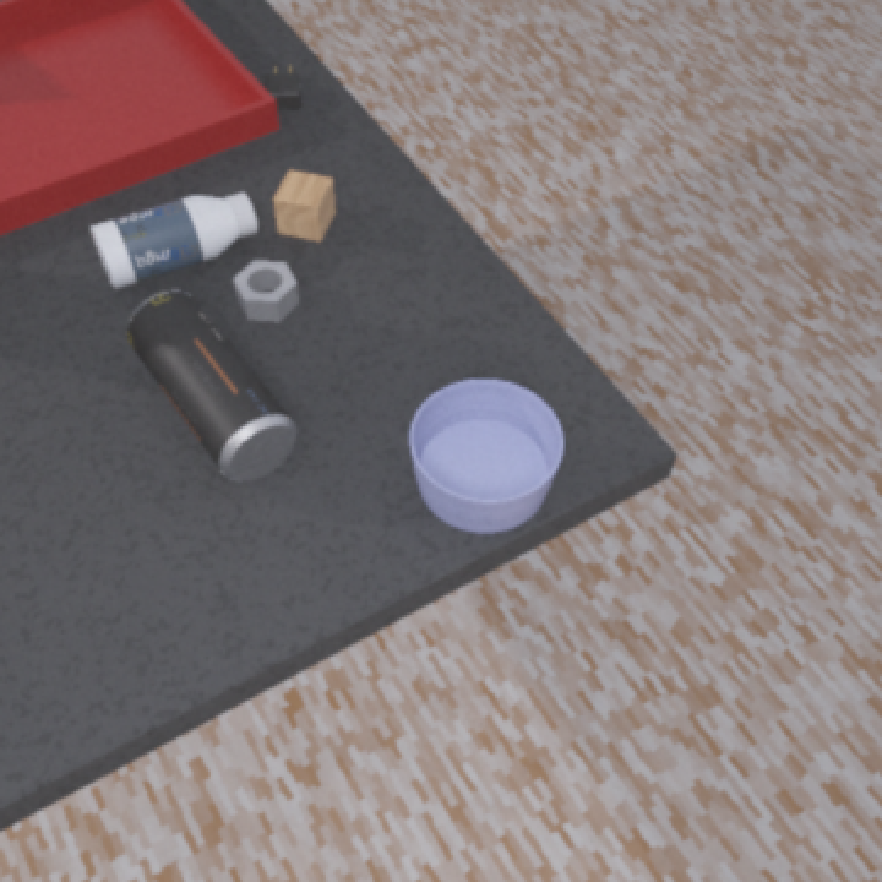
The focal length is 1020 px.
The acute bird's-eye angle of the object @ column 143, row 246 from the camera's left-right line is 27 degrees.
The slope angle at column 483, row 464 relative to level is 0 degrees.
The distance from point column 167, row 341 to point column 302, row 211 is 168 millimetres.
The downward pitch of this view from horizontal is 53 degrees.
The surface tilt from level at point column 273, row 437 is 88 degrees.
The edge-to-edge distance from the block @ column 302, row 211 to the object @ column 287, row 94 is 120 millimetres.
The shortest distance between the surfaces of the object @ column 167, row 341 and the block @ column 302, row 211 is 111 millimetres.
